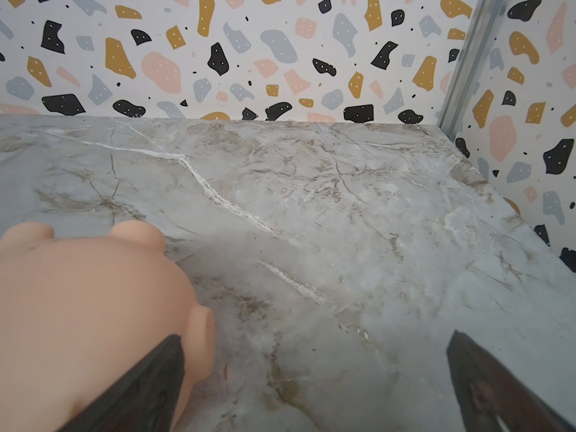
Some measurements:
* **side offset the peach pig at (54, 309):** 9.6 cm to the left
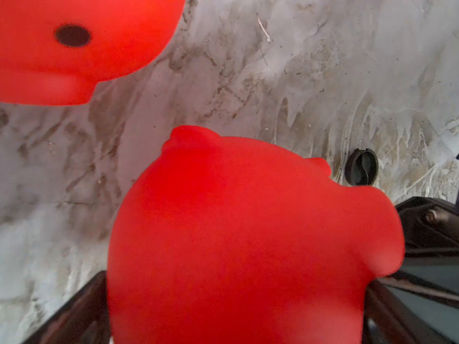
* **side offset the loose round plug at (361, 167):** 11.3 cm to the right
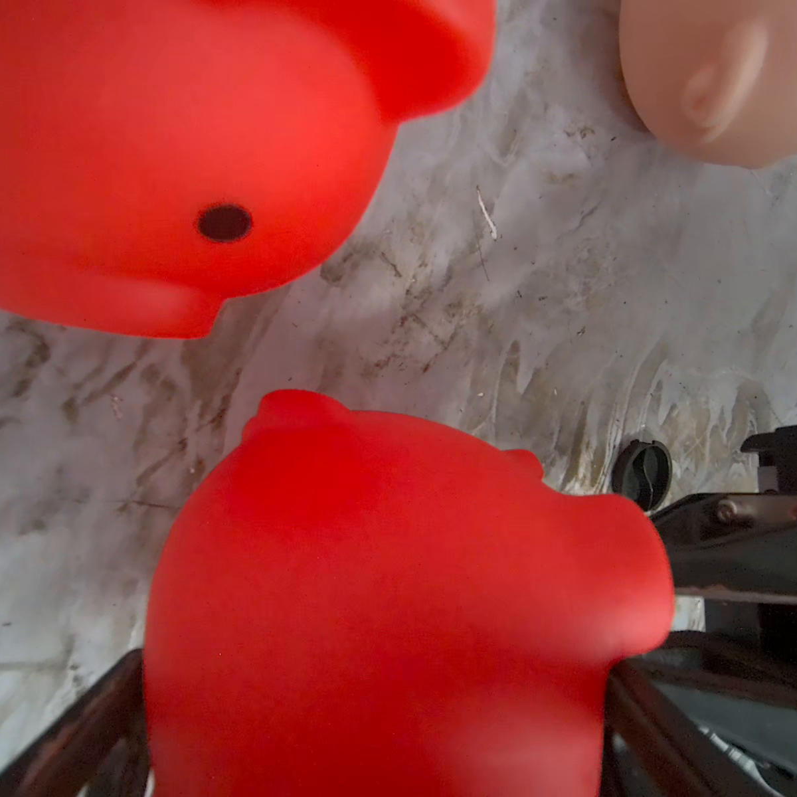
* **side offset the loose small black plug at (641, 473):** 13.2 cm to the right
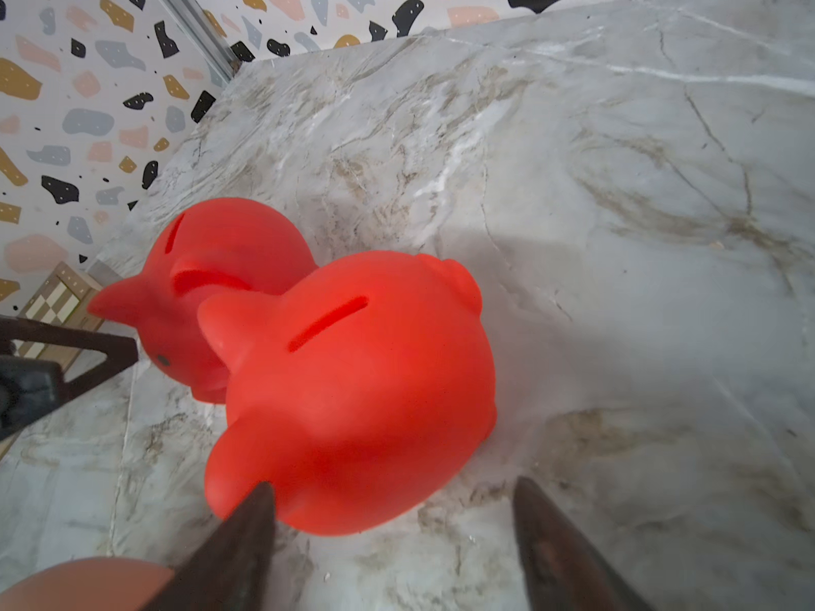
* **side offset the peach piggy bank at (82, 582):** 14.1 cm to the left
